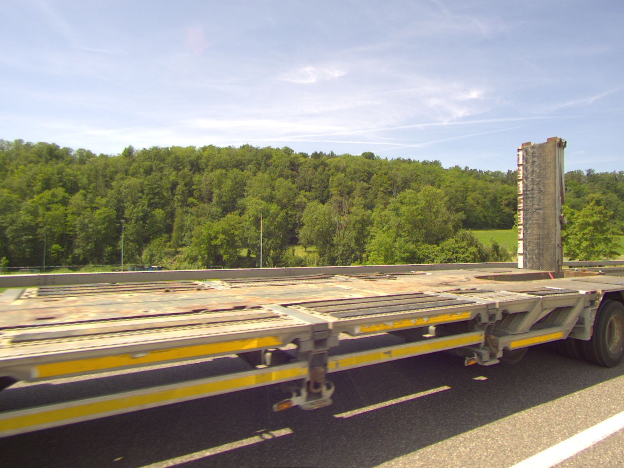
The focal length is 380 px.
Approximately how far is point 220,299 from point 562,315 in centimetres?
366

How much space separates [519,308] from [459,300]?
812 millimetres

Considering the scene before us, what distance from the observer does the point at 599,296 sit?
4680 millimetres

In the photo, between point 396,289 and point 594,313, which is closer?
point 396,289

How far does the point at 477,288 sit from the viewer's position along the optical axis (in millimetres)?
4122

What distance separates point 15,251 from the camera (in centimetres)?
178

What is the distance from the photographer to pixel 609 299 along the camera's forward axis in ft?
15.8

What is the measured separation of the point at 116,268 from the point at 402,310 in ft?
6.53

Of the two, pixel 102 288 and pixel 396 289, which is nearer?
pixel 102 288

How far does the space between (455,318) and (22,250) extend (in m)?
3.15

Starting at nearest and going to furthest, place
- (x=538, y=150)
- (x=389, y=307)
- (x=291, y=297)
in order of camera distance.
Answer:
(x=389, y=307) → (x=291, y=297) → (x=538, y=150)

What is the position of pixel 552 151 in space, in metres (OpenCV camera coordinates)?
(5.13, -1.70, 8.46)

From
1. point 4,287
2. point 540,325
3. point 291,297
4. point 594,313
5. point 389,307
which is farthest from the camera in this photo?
point 594,313

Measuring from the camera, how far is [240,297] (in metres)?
3.35

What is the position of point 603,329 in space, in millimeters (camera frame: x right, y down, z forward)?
(3931, 1242, 5370)

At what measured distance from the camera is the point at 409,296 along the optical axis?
361 centimetres

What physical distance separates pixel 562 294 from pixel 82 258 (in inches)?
179

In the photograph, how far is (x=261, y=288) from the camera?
3992 millimetres

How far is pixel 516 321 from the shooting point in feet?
13.1

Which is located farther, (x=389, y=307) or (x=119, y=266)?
(x=389, y=307)

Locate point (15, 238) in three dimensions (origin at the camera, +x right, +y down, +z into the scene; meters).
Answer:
(-1.37, 0.02, 1.72)

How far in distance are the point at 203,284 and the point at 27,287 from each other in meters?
2.30

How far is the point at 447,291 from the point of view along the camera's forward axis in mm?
4003
